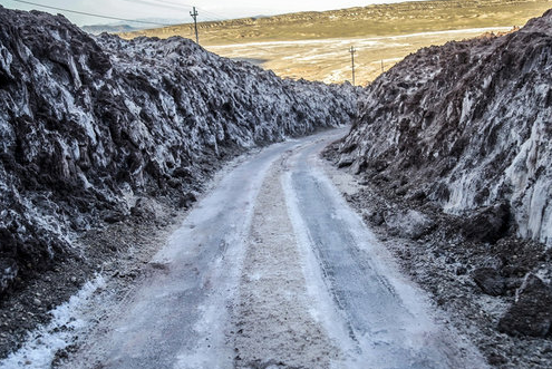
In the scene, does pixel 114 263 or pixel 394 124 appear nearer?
pixel 114 263

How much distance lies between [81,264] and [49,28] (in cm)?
1296

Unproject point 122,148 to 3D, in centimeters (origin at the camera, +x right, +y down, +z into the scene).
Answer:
(-654, -151, 1783)

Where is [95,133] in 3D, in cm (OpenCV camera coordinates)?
(-707, -200, 1642)

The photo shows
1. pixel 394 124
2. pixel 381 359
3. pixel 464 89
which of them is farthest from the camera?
pixel 394 124

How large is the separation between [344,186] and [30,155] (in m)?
13.4

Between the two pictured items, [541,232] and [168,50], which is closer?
[541,232]

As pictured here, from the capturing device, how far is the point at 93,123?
16.6m

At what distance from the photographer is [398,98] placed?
1012 inches

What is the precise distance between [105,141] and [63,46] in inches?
169

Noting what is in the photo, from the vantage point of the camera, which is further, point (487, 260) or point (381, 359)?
point (487, 260)

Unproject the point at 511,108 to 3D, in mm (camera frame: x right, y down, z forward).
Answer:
(7479, -2406, 13640)

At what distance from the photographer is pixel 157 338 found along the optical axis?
833cm

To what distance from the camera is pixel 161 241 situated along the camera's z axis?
1406cm

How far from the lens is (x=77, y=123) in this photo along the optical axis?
15.5 metres

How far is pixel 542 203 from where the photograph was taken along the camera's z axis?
9.72 m

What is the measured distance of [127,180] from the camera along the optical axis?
1720cm

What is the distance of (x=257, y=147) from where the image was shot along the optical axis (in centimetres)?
3836

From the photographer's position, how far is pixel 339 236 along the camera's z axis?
13627mm

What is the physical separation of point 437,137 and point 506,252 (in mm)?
8806

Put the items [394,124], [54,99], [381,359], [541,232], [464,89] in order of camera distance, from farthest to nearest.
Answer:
1. [394,124]
2. [464,89]
3. [54,99]
4. [541,232]
5. [381,359]

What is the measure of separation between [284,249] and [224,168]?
50.9ft

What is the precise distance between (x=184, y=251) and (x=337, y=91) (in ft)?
197
